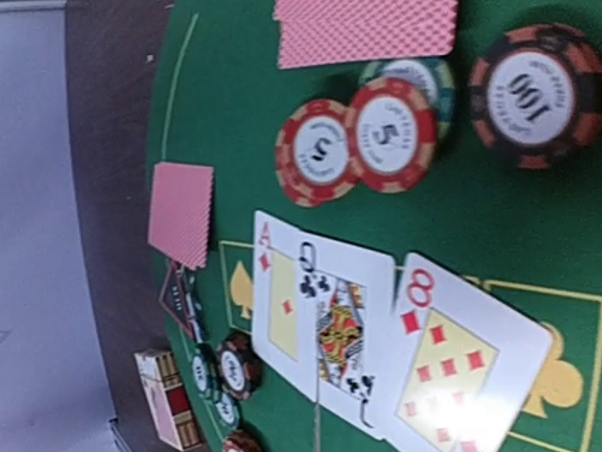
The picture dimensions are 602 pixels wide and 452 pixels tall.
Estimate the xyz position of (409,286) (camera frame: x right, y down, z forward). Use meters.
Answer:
(0.041, 0.022, 0.177)

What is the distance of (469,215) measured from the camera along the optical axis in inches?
5.99

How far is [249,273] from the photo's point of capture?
27.0 cm

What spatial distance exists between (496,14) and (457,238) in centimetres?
7.5

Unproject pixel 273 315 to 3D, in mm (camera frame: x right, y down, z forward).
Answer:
(-15, 48, 256)

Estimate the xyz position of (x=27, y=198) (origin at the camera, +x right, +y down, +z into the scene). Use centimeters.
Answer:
(-41.9, -4.9, 65.5)

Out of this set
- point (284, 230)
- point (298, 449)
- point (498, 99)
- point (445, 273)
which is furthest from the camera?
point (298, 449)

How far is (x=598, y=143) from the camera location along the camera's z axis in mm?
113

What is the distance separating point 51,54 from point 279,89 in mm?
606

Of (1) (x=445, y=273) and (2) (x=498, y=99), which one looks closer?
(2) (x=498, y=99)

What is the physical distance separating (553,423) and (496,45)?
11.9cm

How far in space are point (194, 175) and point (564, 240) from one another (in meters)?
0.235

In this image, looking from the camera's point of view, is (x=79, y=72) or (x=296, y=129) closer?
(x=296, y=129)

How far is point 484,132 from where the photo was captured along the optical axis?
0.435 feet

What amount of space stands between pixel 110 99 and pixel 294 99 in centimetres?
30.8

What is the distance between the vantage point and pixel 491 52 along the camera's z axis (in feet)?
0.412

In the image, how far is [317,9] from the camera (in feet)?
0.597

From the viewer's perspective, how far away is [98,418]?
75.8 centimetres

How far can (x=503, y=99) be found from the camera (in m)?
0.125

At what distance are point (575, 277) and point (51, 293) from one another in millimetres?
750

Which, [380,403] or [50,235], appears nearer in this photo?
[380,403]

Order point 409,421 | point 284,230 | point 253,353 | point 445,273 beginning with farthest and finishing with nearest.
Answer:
1. point 253,353
2. point 284,230
3. point 409,421
4. point 445,273

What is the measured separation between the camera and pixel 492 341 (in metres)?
0.150
